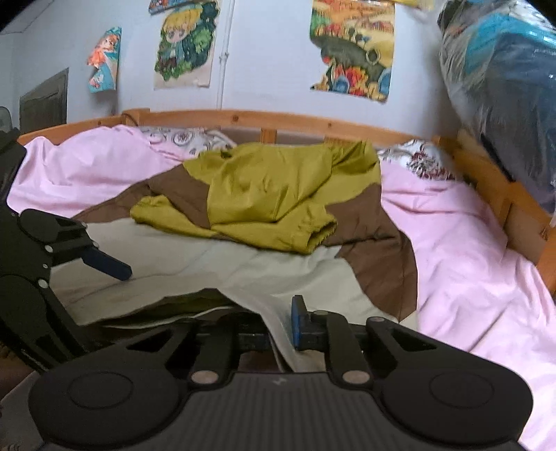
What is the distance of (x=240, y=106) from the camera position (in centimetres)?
78.1

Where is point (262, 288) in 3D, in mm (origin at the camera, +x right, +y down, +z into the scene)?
(-20, 57, 294)

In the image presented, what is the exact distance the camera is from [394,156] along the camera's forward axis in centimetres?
54.8

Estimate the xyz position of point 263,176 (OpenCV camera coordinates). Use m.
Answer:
(-0.034, -0.129, 0.520)

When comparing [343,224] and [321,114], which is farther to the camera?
[321,114]

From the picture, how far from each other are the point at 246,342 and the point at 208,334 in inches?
0.64

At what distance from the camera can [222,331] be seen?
3.14 inches

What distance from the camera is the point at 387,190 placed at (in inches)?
18.03

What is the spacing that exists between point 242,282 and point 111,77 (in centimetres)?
104.1

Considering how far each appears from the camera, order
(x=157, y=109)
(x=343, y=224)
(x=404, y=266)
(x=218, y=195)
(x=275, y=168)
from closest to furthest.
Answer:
1. (x=404, y=266)
2. (x=343, y=224)
3. (x=218, y=195)
4. (x=275, y=168)
5. (x=157, y=109)

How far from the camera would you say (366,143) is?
503 millimetres

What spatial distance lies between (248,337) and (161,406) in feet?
0.158

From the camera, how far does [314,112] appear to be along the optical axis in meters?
0.734

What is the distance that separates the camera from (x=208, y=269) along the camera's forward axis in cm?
32.7

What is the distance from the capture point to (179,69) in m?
0.756

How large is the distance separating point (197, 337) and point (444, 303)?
249 millimetres

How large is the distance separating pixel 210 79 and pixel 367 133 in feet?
1.847

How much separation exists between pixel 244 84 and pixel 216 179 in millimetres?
478

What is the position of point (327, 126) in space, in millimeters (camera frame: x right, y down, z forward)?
(135, -320, 678)

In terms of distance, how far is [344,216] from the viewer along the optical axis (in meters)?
0.403

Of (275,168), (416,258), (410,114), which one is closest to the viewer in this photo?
(416,258)

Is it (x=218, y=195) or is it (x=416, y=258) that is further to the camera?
(x=218, y=195)
